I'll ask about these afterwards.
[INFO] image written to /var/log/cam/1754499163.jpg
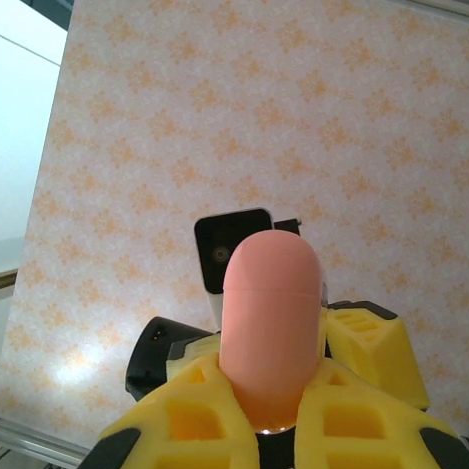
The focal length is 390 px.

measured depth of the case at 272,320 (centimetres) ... 7.9
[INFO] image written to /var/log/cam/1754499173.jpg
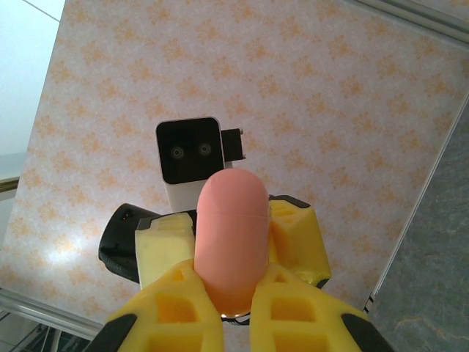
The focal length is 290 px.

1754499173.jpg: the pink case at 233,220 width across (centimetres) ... 2.1
